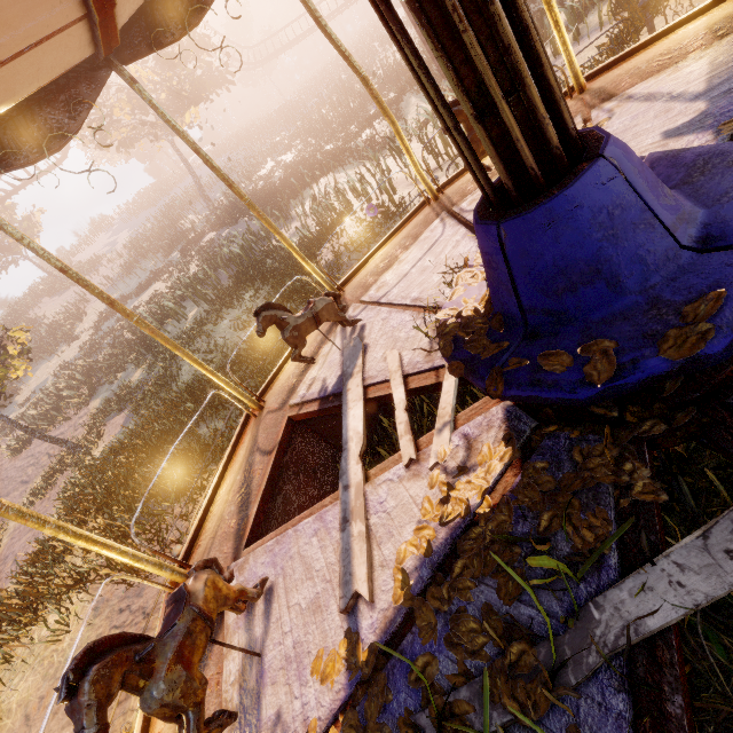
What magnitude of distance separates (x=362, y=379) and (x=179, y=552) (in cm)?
328

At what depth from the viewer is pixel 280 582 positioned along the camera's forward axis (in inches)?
100

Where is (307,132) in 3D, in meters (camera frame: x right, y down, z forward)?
(-4.68, -18.58, 29.08)

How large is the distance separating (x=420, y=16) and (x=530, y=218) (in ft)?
2.53

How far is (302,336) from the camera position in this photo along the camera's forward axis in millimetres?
3936

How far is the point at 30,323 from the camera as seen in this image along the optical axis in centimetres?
3616

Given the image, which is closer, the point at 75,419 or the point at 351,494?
the point at 351,494

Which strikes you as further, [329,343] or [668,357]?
[329,343]

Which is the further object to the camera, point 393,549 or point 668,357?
point 393,549

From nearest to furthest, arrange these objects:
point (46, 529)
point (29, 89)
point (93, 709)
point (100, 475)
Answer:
1. point (93, 709)
2. point (46, 529)
3. point (29, 89)
4. point (100, 475)

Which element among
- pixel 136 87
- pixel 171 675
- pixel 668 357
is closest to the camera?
pixel 668 357

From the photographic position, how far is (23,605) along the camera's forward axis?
19.0 ft

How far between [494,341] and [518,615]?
1.21m

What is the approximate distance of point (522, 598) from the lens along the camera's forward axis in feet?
5.10

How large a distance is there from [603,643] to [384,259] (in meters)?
4.52

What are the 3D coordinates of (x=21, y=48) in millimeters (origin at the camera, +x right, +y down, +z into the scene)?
(-2453, -2258, 2604)

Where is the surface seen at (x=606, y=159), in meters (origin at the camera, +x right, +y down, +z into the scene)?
(0.90, -0.77, 1.37)

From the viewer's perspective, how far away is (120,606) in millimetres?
5211

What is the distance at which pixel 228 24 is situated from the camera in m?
47.5

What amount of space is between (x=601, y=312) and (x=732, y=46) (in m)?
3.39

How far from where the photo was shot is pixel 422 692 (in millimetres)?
1557

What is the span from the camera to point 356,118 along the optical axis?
2441 cm

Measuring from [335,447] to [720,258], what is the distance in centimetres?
409
